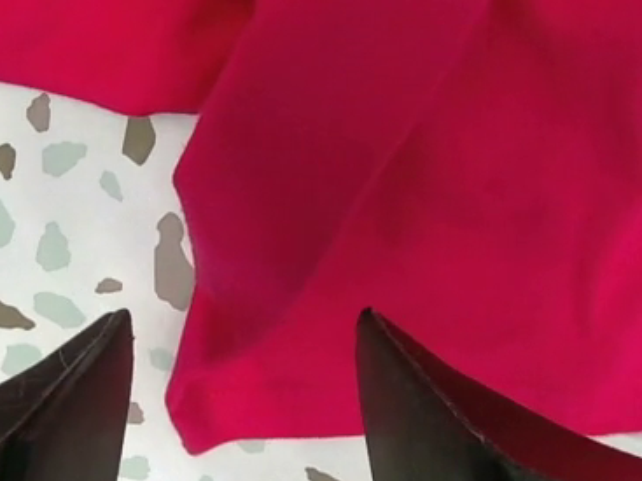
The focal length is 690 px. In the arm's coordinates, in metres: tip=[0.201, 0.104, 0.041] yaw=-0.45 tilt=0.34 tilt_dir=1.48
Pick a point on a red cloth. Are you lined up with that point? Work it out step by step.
Red cloth: at (469, 177)
Going straight down, the gripper lands at: (247, 302)
Gap right in the image ≈ 0.048 m
Gap up in the image ≈ 0.025 m
Image right, in the arm's axes = (cos(yaw), sin(yaw)) = (cos(-0.45), sin(-0.45)) = (0.900, -0.435)
Image up, in the arm's axes = (-sin(yaw), cos(yaw)) = (0.435, 0.900)
Move = gap right × image right + gap up × image up = 0.048 × (0.900, -0.435) + 0.025 × (0.435, 0.900) = (0.054, 0.002) m
New position = tip + move = (0.201, 0.104) + (0.054, 0.002) = (0.255, 0.106) m
Length of the move = √(0.054² + 0.002²) = 0.054 m
Lined up (within 0.02 m)? 0.054 ≥ 0.02, so no
